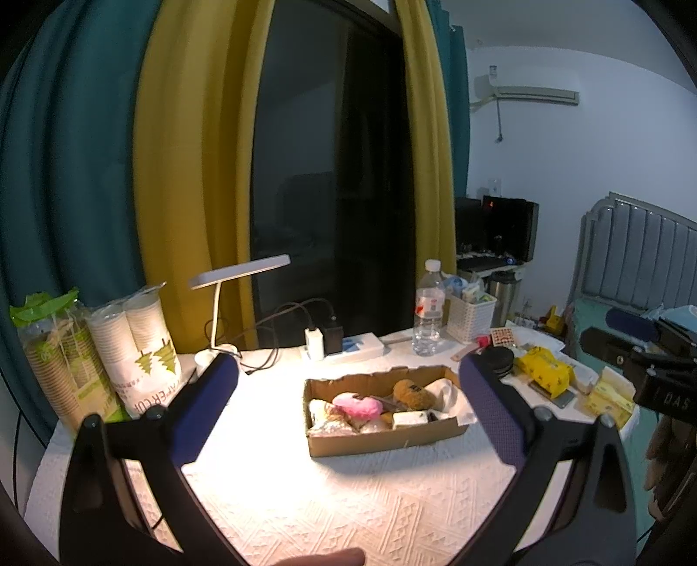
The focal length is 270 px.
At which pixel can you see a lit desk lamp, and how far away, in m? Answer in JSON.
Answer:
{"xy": [237, 272], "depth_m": 0.323}

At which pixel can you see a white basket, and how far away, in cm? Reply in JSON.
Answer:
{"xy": [470, 316], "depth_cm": 60.7}

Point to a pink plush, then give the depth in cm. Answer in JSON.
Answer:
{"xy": [358, 405], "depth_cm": 35.8}

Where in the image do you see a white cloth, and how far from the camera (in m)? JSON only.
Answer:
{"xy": [448, 392], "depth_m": 0.396}

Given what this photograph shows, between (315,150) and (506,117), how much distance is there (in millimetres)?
1895

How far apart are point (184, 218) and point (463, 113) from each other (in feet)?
5.840

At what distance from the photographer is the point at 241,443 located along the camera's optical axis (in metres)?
0.343

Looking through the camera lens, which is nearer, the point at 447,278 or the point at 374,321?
the point at 447,278

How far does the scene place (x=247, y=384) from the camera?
0.480 meters

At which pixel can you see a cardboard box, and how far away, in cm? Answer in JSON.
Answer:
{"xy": [383, 437], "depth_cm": 32.2}

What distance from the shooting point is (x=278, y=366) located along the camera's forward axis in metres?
0.558

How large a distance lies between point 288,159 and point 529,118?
207.2 centimetres

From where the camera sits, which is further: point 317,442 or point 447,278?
point 447,278

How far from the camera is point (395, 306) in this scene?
1.341 meters

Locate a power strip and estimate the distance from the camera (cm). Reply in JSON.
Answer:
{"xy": [348, 344], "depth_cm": 61.3}

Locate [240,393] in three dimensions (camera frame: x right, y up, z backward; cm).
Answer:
(-20.5, -21.8, -45.9)

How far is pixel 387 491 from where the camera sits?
0.908 ft

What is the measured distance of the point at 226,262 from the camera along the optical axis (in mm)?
639

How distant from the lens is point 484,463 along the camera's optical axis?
0.297m

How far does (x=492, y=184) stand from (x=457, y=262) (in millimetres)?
906

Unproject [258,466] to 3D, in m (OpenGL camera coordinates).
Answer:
(-0.127, -0.271, -0.307)

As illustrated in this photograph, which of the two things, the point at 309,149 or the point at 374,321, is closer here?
the point at 309,149

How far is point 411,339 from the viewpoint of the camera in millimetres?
678
